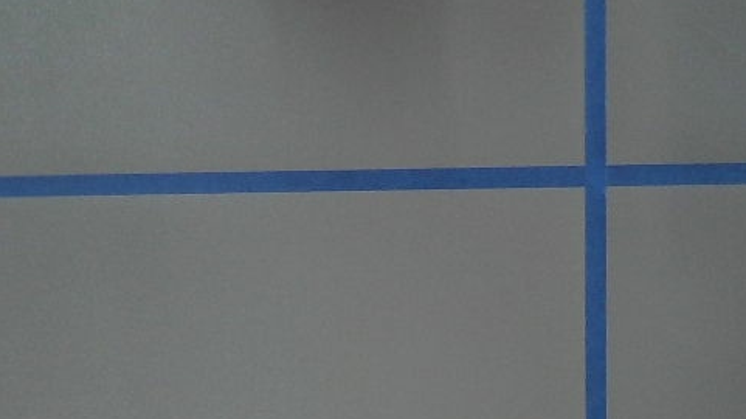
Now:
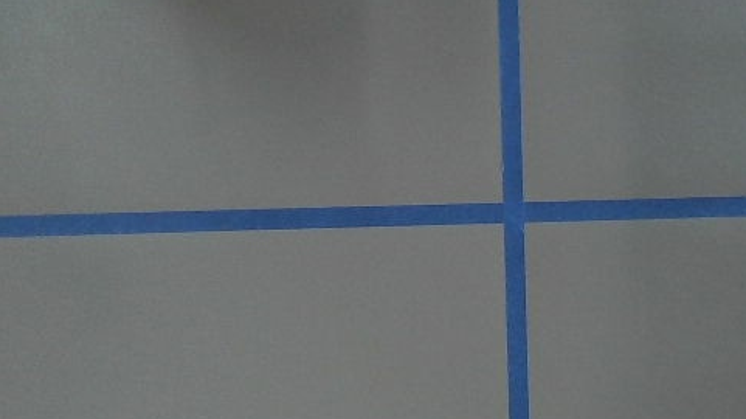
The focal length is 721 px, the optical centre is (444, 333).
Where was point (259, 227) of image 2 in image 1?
[338, 188]
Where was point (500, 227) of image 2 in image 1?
[581, 191]
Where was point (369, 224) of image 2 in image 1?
[448, 186]
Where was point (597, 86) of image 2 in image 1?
[687, 44]
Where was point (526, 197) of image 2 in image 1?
[609, 160]
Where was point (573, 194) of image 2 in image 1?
[658, 158]
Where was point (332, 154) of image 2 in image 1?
[412, 115]
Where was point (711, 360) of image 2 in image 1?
out of view
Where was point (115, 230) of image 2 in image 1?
[196, 190]
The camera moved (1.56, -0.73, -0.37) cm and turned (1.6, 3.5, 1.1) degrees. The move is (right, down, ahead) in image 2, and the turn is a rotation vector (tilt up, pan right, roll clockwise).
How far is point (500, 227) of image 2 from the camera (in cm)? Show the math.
Match in image 1: (581, 191)
Lens distortion: small
Without the rotation = (581, 191) rotated by (-1.6, -3.5, -1.1) degrees = (533, 211)
Disparity in x = 533 − 500 = 33 px
Pixels from centre = 533 − 444 = 89 px
Depth = (focal length × move right − pixels from centre × move ahead) / disparity = (721 × 1.56 − 89 × (-0.37)) / 33 = (1124.76 − (-32.93)) / 33 = 1157.69 / 33 = 35.1 cm
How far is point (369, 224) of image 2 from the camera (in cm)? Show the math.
Match in image 1: (448, 186)
Lens distortion: small
Without the rotation = (448, 186) rotated by (-1.6, -3.5, -1.1) degrees = (401, 207)
Disparity in x = 401 − 369 = 32 px
Pixels from centre = 401 − 444 = -43 px
Depth = (focal length × move right − pixels from centre × move ahead) / disparity = (721 × 1.56 − (-43) × (-0.37)) / 32 = (1124.76 − 15.91) / 32 = 1108.85 / 32 = 34.7 cm
